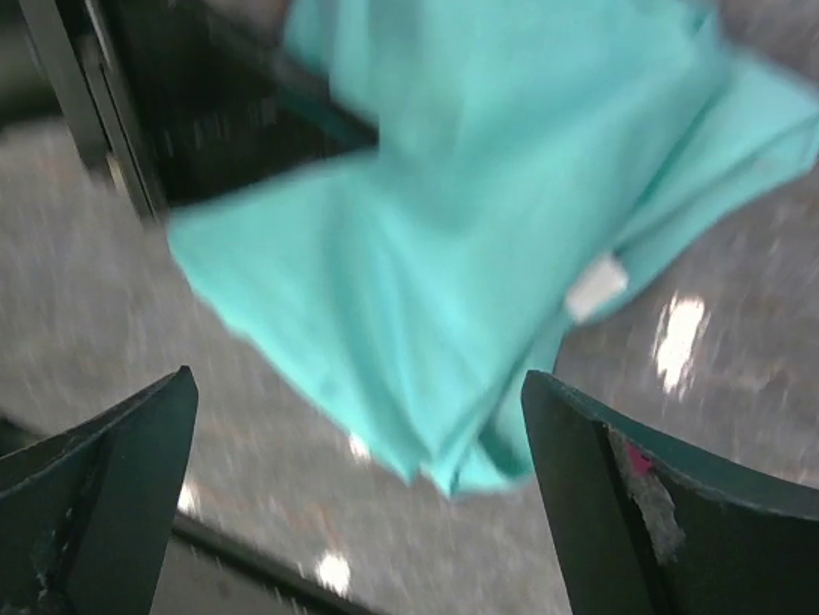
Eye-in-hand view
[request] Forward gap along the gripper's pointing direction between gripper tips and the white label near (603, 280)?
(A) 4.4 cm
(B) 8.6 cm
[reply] B
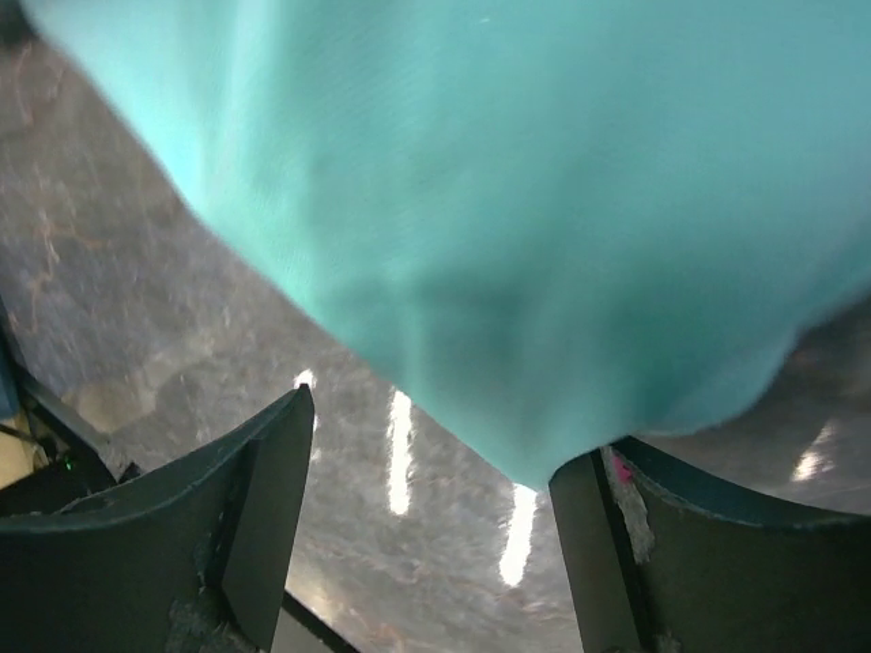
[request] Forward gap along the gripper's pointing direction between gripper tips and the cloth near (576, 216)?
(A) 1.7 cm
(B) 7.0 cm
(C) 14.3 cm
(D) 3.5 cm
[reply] A
